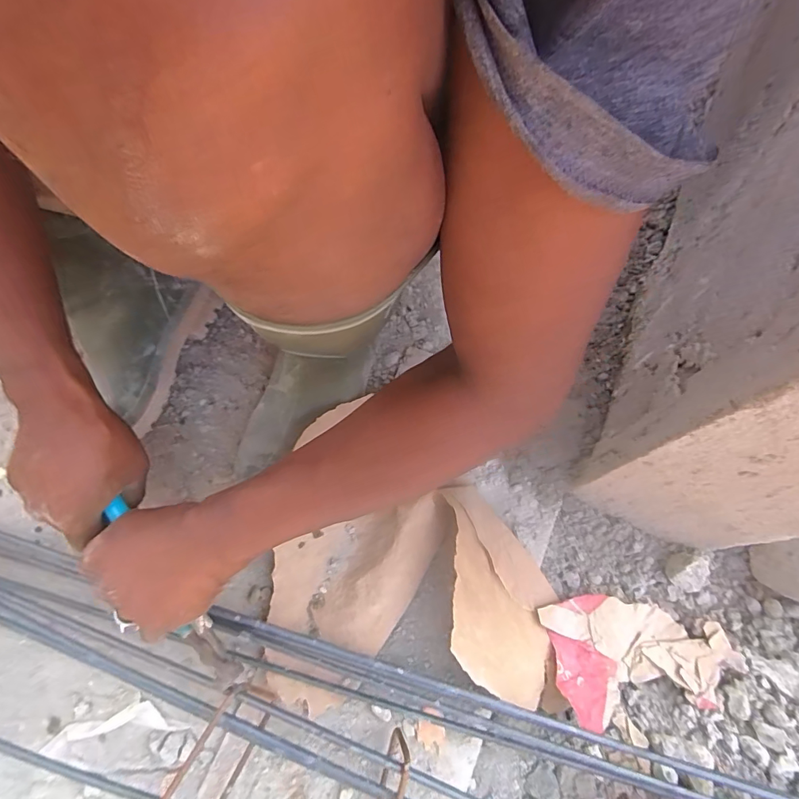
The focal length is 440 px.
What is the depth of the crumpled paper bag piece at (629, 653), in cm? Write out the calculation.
Edge pixels: (555, 669), (748, 669)
Physical size ≈ 17.8 cm
Size in the image = 748 - 555 = 193 px
Distance = focal length × physical size / size in the image = 440 × 17.8 / 193 = 40.6 cm
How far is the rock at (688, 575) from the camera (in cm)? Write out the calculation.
Edge pixels: (664, 569), (711, 569)
Physical size ≈ 4.8 cm
Size in the image = 711 - 664 = 47 px
Distance = focal length × physical size / size in the image = 440 × 4.8 / 47 = 44.9 cm
